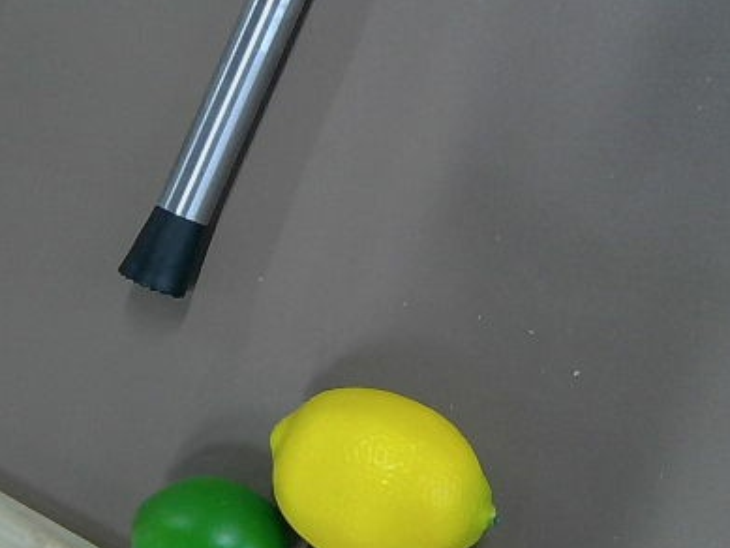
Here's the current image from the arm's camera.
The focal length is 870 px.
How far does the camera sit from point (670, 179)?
Approx. 35.5 cm.
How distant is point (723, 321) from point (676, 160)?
Approx. 6.8 cm.
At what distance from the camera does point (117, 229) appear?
Approx. 42.2 cm.
